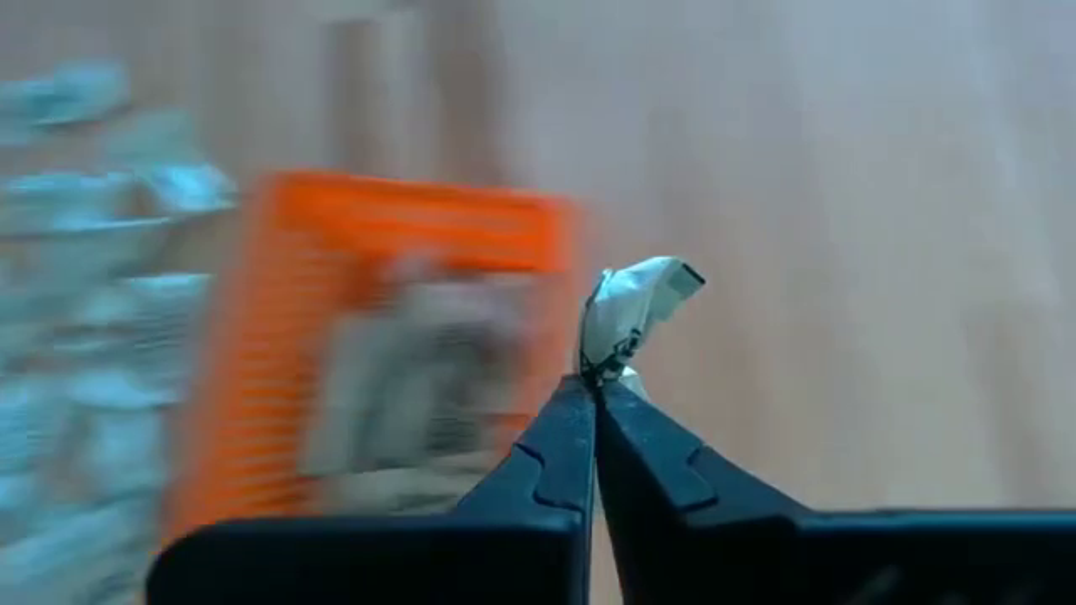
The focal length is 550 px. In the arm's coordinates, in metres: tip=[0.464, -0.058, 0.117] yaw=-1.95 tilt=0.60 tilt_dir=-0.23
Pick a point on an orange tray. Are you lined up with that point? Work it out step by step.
Orange tray: pixel (395, 227)
Where the gripper would land if lowered vertically: (600, 414)
Offset right in the picture ~ -0.079 m
Offset up in the picture ~ 0.071 m
Picture right, in the arm's axes = (cos(yaw), sin(yaw)) = (cos(-1.95), sin(-1.95)) = (-0.370, -0.929)
Picture up, in the arm's axes = (-sin(yaw), cos(yaw)) = (0.929, -0.370)
Move = offset right * picture right + offset up * picture up = -0.079 * (-0.370, -0.929) + 0.071 * (0.929, -0.370) = (0.095, 0.047) m
Target = tip + move = (0.464, -0.058) + (0.095, 0.047) = (0.559, -0.011) m
Distance to move = sqrt(0.095**2 + 0.047**2) = 0.106 m
Lined up (within 0.02 m)? 0.106 >= 0.02, so no
